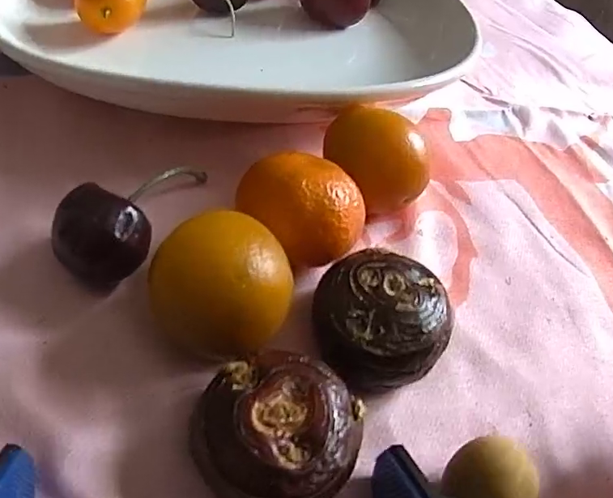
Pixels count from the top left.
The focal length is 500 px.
What is the depth value of the spot at pixel (83,382)? (in centimetres) Format: JSON Answer: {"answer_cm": 11.7}
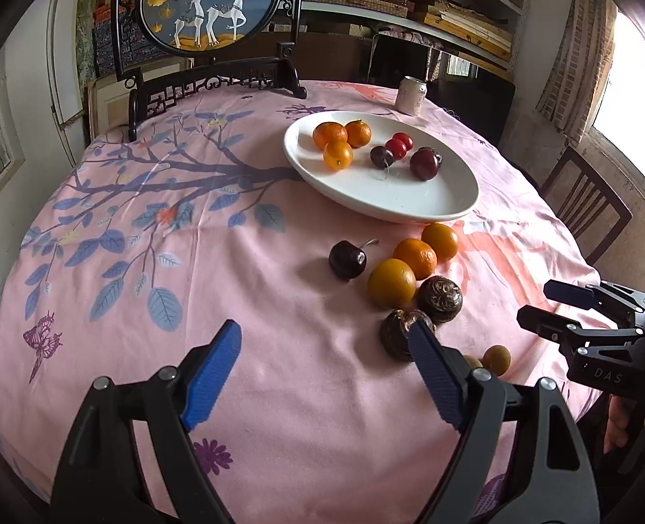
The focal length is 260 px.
What is the depth value of the spot at pixel (402,106)? (in centimetres) Format: JSON Answer: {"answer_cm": 49.9}
